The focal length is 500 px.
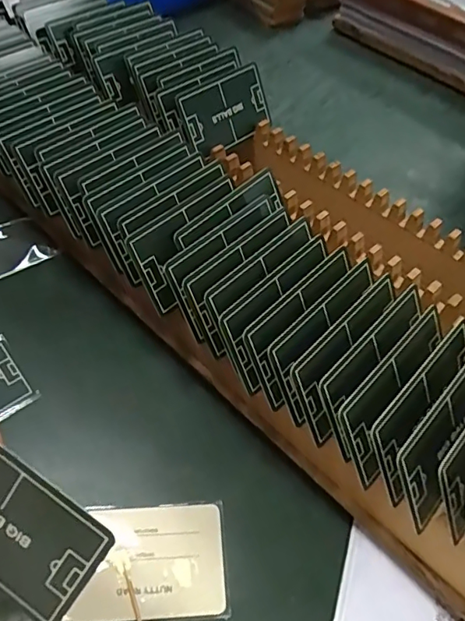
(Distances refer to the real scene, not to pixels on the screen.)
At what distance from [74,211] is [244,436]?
17.9 centimetres

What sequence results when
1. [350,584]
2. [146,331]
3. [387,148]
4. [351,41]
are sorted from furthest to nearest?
[351,41] > [387,148] > [146,331] > [350,584]

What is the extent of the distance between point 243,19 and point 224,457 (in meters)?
0.63

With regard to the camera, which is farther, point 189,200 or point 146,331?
point 146,331

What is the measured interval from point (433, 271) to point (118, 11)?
34.4 cm

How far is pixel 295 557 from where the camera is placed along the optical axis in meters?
0.28

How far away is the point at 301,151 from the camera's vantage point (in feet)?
1.24

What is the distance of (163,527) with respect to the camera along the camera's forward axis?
0.29 meters

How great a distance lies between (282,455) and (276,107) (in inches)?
14.56

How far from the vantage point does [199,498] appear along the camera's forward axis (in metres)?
0.30

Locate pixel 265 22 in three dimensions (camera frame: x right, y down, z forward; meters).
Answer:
(0.043, -0.382, 0.646)

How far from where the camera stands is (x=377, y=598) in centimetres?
27.6

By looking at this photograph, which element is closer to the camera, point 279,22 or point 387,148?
point 387,148

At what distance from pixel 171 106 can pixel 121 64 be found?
0.242 feet

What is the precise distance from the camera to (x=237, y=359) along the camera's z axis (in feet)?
0.84

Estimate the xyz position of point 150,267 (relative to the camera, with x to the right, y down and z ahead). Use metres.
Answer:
(-0.046, -0.024, 0.279)

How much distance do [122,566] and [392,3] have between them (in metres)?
0.66

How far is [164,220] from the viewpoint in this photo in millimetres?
280

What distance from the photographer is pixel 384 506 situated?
278mm

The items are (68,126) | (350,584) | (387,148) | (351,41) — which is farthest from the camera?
(351,41)

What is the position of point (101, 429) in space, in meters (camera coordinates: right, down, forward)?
(-0.084, 0.076, 0.320)

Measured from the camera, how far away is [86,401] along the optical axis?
33.2cm

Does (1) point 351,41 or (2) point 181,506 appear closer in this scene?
(2) point 181,506
